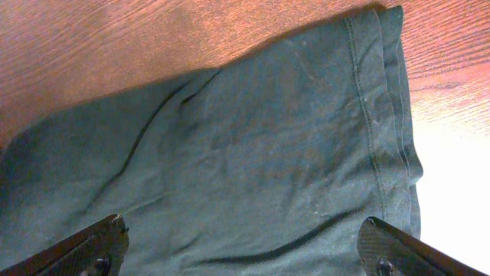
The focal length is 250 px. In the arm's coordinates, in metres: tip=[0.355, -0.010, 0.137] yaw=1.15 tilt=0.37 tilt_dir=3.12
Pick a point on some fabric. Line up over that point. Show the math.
Fabric: at (246, 157)
Where the gripper would land: (266, 160)
Error right in the picture ~ -0.019 m
Error up in the picture ~ 0.001 m
Picture right, in the arm's axes = (cos(yaw), sin(yaw)) = (cos(1.15), sin(1.15)) = (0.408, 0.913)
Picture up, in the arm's axes = (-sin(yaw), cos(yaw)) = (-0.913, 0.408)
Move = error right * picture right + error up * picture up = -0.019 * (0.408, 0.913) + 0.001 * (-0.913, 0.408) = (-0.009, -0.017) m
Target = tip + move = (0.355, -0.010) + (-0.009, -0.017) = (0.346, -0.027) m
Length of the move = sqrt((-0.009)**2 + (-0.017)**2) = 0.019 m
Already lined up (within 0.02 m)? 0.019 < 0.02, so yes
